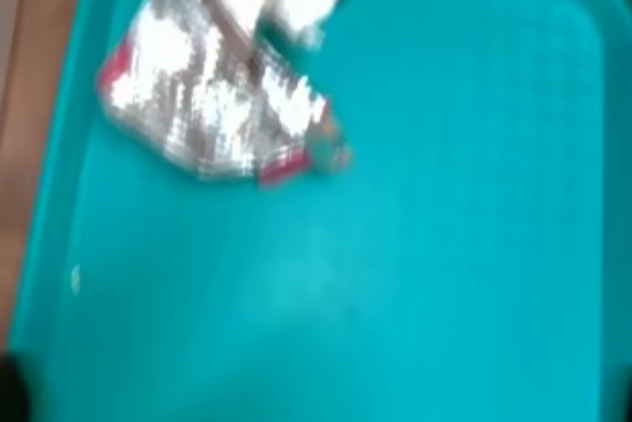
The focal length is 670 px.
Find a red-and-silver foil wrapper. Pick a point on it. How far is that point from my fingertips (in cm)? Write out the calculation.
Where the fingertips would meet: pixel (321, 387), depth ≈ 9.5 cm
Red-and-silver foil wrapper: pixel (200, 88), depth ≈ 29.5 cm
Ahead = object depth - fingertip depth = 29.5 - 9.5 = 20.0 cm
Right of the fingertips ≈ -5.6 cm
Down from the fingertips ≈ -6.2 cm
Straight-line distance = sqrt(ahead^2 + right^2 + down^2) = sqrt(20.0^2 + (-5.6)^2 + (-6.2)^2) = 21.7 cm
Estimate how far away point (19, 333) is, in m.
0.29
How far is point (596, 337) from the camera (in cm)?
34.4
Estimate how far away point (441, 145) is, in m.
0.35
